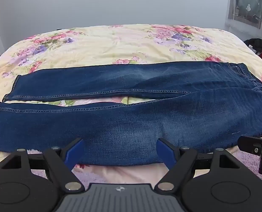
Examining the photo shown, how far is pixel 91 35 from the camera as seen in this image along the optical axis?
2.800ft

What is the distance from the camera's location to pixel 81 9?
1.802m

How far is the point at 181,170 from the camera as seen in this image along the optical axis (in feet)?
0.241

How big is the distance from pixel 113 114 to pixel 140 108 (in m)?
0.068

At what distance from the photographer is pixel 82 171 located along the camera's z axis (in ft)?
0.958

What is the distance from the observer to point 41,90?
46.9 centimetres

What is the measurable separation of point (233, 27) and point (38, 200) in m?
2.860

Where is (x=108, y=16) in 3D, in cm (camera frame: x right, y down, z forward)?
(-28.8, -122.2, 188.8)

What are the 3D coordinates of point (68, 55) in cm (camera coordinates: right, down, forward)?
(-28.0, -23.1, 64.8)

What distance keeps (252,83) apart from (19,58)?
1.120 metres

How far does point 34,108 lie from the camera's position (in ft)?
1.300

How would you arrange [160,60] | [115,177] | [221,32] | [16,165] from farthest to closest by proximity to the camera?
[221,32] > [160,60] > [115,177] > [16,165]

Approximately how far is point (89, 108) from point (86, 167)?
159 millimetres

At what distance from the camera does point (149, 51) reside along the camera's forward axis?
671 millimetres

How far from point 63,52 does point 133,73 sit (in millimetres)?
394

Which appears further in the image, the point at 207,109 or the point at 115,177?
the point at 207,109

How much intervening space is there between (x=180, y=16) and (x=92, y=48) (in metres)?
1.758

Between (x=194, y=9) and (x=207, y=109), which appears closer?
(x=207, y=109)

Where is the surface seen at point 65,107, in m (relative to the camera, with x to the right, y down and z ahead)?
(-0.179, 0.005, 0.413)

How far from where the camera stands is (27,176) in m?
0.058

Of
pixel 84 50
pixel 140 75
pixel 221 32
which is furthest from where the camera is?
pixel 221 32

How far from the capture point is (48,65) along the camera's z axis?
573mm

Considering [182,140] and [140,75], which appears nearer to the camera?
[182,140]
